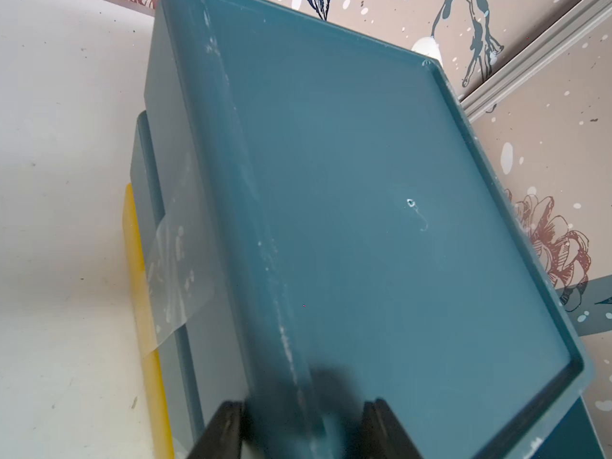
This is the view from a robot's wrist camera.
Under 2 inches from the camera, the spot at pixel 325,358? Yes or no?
no
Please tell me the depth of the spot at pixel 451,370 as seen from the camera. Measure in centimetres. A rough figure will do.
14 centimetres
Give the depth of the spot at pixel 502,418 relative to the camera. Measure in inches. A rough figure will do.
6 inches
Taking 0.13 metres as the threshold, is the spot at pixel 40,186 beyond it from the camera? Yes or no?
yes
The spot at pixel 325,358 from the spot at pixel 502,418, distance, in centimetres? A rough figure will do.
10 centimetres
